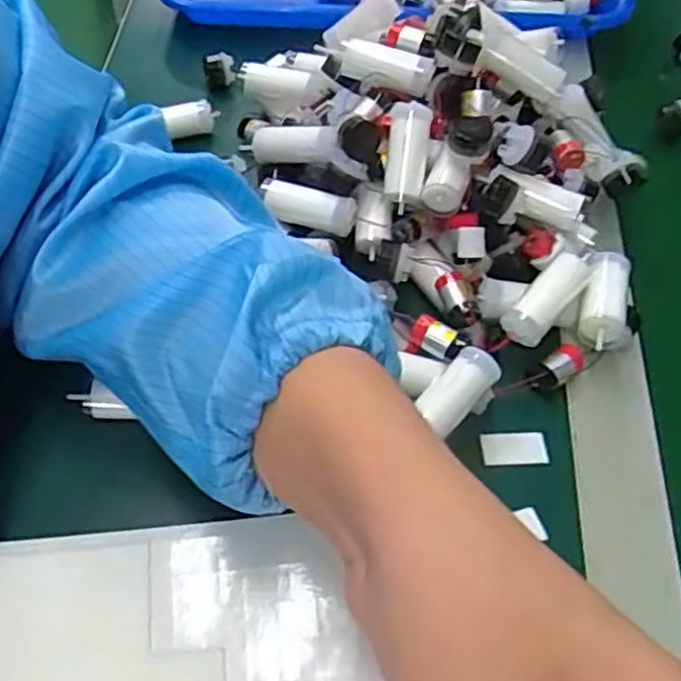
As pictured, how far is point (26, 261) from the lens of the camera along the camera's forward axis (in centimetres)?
29.2

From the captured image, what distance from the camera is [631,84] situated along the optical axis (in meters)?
0.578

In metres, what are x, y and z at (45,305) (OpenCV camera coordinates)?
(-0.123, -0.015, 0.292)

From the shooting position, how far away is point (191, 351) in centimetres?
26.9

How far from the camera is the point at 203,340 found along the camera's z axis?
26.6 cm

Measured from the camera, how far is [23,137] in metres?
0.262

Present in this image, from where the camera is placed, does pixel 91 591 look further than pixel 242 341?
Yes

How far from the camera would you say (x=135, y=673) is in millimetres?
294

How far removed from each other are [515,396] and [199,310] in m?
0.175

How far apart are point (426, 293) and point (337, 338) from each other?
137 millimetres

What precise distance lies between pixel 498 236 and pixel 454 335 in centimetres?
6.3

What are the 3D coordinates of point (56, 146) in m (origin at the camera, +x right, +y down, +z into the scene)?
(-0.113, -0.077, 0.276)

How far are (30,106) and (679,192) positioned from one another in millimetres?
419

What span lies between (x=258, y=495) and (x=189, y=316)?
0.071 meters

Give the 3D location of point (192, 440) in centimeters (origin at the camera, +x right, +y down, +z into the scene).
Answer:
(-5.8, 3.9, 28.3)

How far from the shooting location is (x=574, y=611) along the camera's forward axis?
7.50 inches

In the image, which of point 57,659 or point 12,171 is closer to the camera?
point 12,171

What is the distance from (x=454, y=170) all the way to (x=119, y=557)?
0.788 ft

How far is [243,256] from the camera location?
0.824ft

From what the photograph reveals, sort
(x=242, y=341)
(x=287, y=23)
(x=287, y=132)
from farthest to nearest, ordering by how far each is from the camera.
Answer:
1. (x=287, y=23)
2. (x=287, y=132)
3. (x=242, y=341)

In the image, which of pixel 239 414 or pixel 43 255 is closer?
pixel 239 414

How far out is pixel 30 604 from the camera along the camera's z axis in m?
0.301

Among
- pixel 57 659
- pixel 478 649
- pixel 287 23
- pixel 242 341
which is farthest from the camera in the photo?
pixel 287 23
